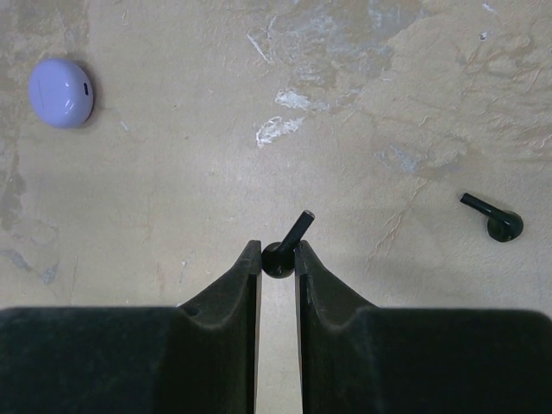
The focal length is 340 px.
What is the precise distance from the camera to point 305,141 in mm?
205

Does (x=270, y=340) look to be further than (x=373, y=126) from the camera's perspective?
Yes

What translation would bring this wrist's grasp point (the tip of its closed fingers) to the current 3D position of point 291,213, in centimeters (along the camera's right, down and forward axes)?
(0.8, -1.5, 6.6)

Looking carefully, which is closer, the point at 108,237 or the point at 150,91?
the point at 150,91

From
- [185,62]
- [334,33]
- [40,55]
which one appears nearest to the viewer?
[334,33]

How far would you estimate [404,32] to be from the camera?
0.586 ft

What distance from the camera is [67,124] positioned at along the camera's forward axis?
24.4 centimetres

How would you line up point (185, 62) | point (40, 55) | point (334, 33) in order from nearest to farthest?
point (334, 33)
point (185, 62)
point (40, 55)

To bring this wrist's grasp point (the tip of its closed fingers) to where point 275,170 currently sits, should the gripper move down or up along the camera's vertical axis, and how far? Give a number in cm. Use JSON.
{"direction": "up", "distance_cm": 4.2}

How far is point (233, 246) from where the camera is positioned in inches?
9.17

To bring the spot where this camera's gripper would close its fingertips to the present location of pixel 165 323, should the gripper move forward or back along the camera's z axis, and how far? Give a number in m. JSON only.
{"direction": "back", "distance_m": 0.115}

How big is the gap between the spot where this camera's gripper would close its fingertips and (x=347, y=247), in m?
0.071

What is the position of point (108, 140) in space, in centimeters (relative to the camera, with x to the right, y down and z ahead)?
(-13.1, -5.4, 25.3)

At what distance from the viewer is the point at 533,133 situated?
16.7 centimetres

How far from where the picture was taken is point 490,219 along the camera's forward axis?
0.177 m

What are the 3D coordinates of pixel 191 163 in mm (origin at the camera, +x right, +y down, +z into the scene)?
(-62, -33, 233)

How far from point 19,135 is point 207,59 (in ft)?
0.618

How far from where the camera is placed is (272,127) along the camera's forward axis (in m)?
0.211

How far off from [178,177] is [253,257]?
0.461 ft

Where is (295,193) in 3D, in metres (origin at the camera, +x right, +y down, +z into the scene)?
(0.009, -0.011, 0.213)

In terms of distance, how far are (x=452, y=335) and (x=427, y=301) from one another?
183 mm

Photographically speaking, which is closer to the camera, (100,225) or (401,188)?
(401,188)

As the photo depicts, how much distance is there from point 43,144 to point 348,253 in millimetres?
259

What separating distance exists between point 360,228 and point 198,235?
0.112m

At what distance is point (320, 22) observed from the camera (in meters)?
0.191

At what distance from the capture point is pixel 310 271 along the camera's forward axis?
0.342 ft

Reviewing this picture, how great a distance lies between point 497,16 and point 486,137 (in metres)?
0.058
